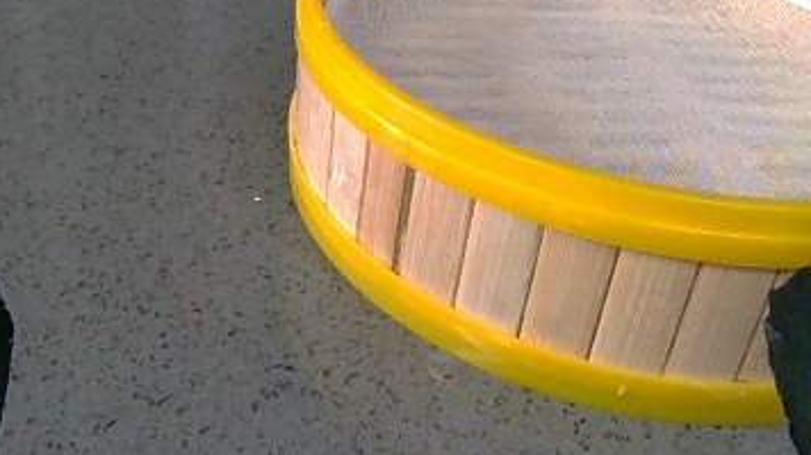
From the viewpoint of this photo, the basket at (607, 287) is 8 in away.
Measured against the claw, the basket lies right.
